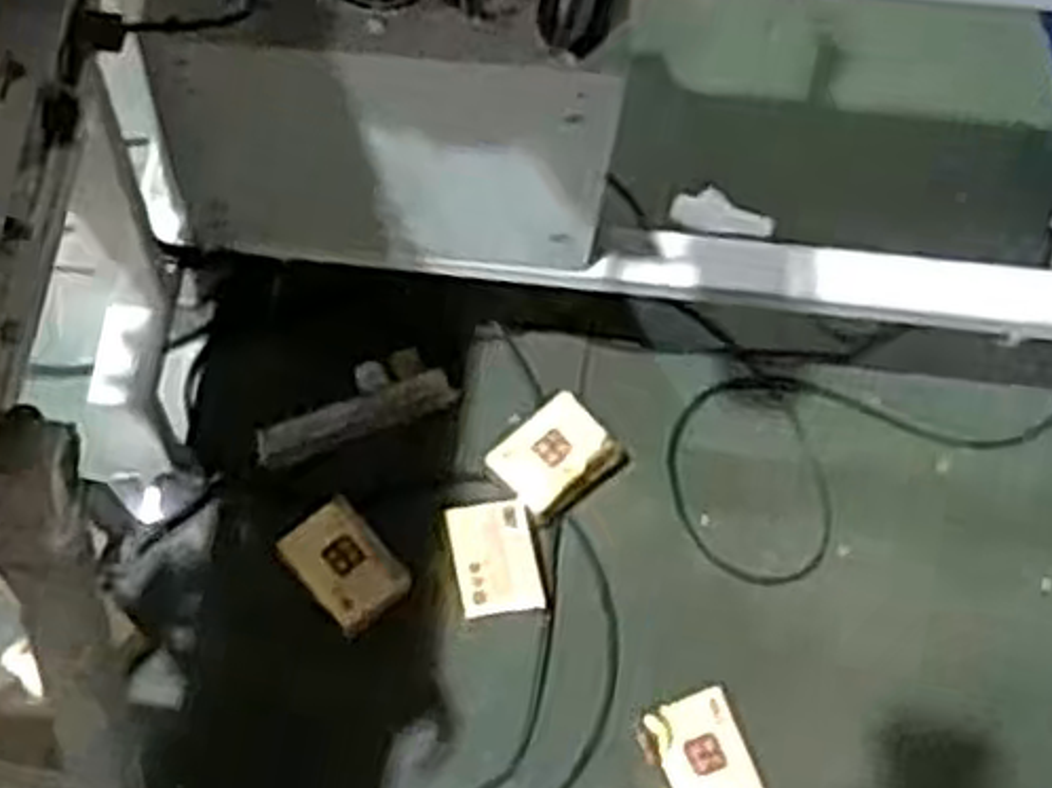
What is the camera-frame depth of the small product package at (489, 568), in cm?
149.6
